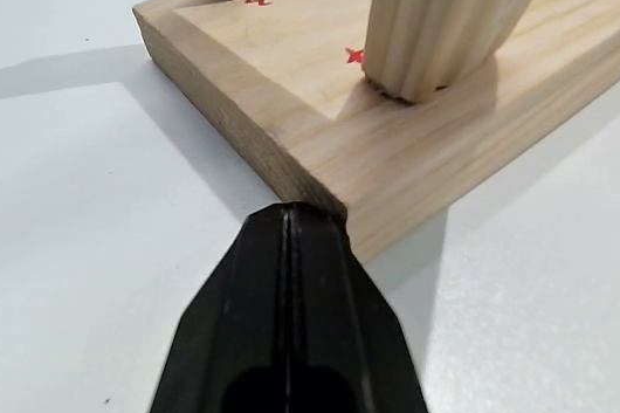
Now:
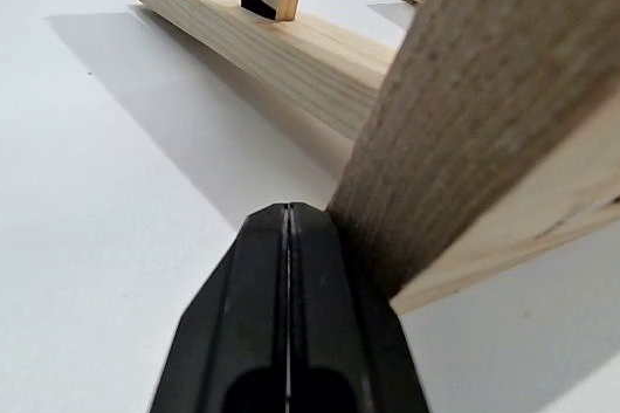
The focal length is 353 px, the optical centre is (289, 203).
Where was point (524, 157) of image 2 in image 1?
moved
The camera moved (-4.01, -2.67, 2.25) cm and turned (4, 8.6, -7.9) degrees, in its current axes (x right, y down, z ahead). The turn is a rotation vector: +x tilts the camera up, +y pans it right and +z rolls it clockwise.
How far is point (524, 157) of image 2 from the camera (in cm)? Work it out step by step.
Same point in image 1: it moved, so can't triangulate
Estimated depth ≈ 5.4 cm
